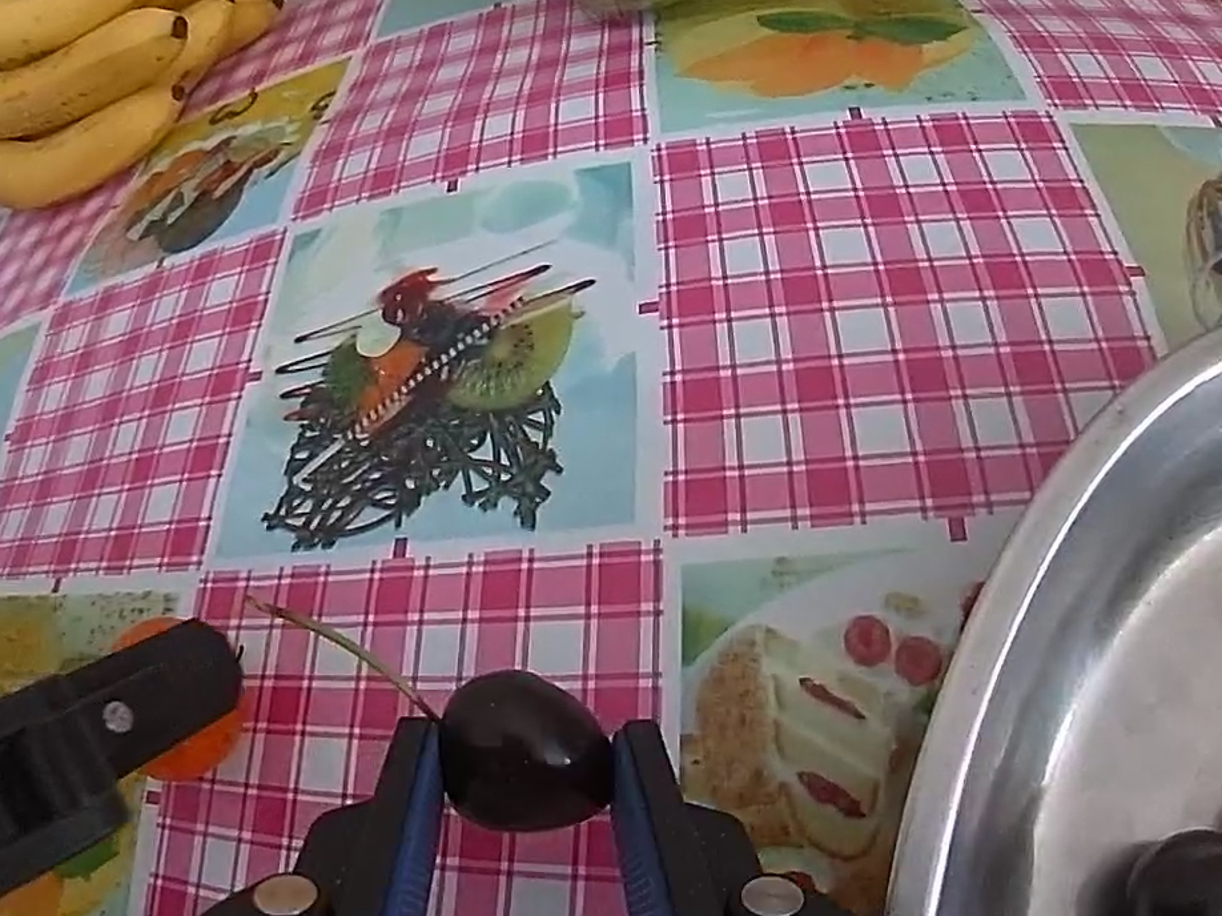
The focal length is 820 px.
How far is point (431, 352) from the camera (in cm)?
21.5
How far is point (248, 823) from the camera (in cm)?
17.4
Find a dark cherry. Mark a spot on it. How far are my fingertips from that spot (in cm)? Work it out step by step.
Where the fingertips would meet: at (524, 751), depth ≈ 12.9 cm
Dark cherry: at (527, 755), depth ≈ 11.4 cm
Ahead = object depth - fingertip depth = 11.4 - 12.9 = -1.5 cm
Right of the fingertips ≈ 0.0 cm
Down from the fingertips ≈ -0.4 cm
Straight-line distance = √(ahead² + right² + down²) = √((-1.5)² + 0.0² + (-0.4)²) = 1.6 cm
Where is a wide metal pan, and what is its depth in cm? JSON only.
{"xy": [1170, 635], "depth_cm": 12.1}
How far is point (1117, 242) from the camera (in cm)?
15.9
